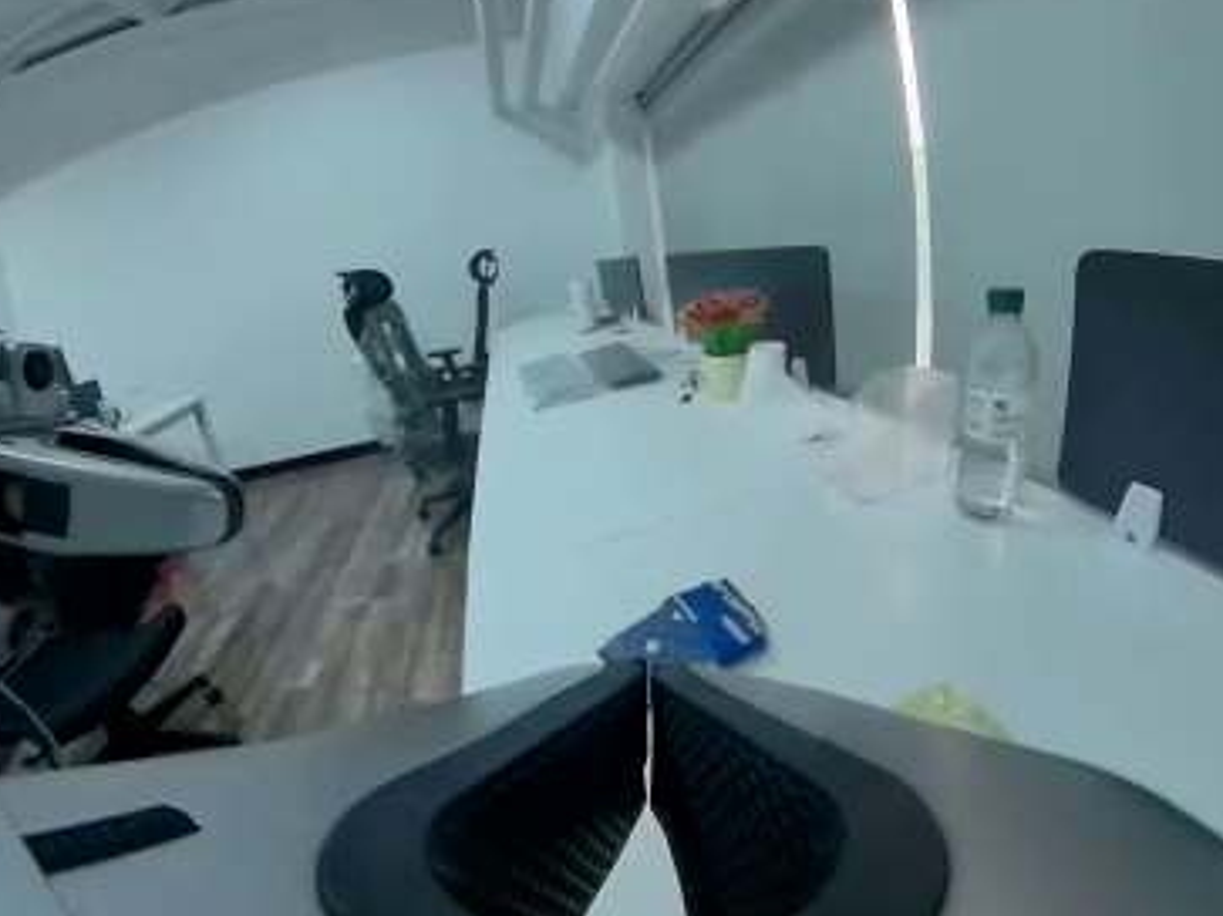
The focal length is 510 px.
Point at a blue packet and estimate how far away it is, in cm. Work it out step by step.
Position in the image: (685, 628)
Edges: (622, 631), (763, 619)
Apparent size = √((763 - 622)² + (631 - 619)²) = 142 px
Real size ≈ 10.7 cm
Depth = focal length · real size / apparent size = 510 · 10.7 / 142 = 38.4 cm
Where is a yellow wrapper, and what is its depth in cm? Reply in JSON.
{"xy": [951, 712], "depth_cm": 25.8}
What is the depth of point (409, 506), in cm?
240.6
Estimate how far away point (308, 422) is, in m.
3.00
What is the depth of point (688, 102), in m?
1.82
